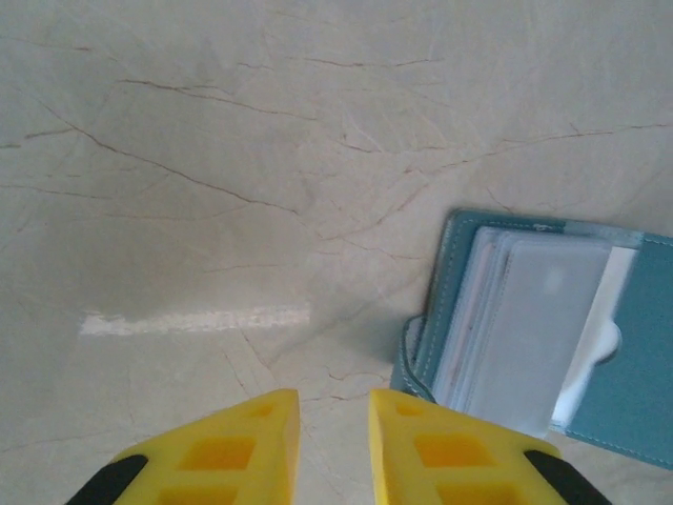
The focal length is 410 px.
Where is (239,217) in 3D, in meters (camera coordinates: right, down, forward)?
(-0.026, -0.010, 0.116)

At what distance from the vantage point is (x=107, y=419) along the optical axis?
0.121 meters

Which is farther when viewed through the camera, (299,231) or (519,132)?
(519,132)

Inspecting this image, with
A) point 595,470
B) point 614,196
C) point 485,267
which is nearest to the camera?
point 485,267

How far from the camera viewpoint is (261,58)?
0.105 meters

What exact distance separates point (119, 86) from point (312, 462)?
0.141 metres

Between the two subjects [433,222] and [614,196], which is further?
[614,196]

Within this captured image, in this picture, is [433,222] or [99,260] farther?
[433,222]

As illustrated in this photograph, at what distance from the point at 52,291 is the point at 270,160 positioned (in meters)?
0.066

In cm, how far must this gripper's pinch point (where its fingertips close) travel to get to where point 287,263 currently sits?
4.9

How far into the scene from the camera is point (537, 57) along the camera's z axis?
13.8 cm

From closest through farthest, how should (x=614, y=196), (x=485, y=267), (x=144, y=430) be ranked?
1. (x=144, y=430)
2. (x=485, y=267)
3. (x=614, y=196)

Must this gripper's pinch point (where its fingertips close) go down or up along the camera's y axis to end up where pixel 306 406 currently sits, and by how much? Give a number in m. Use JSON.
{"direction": "down", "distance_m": 0.020}

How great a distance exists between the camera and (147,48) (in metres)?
0.095

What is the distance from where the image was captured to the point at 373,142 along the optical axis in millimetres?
125

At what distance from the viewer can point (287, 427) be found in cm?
7.6

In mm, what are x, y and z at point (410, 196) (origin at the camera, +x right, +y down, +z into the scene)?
(26, -19, 136)

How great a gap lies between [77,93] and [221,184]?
38 millimetres

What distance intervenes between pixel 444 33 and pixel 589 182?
0.304 feet

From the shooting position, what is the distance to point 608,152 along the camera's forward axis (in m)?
0.166

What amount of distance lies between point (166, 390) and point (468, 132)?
12.7cm

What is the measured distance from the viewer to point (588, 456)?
0.802ft

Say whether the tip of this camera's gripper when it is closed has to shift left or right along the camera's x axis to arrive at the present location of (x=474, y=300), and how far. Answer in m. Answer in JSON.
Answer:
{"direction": "right", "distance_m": 0.052}

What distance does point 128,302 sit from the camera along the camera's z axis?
11.2 cm

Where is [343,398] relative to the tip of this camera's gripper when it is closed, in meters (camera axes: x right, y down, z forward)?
(0.004, 0.019, 0.061)

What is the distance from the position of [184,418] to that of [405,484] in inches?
3.74

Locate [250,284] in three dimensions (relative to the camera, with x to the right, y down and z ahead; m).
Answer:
(-0.024, 0.009, 0.124)
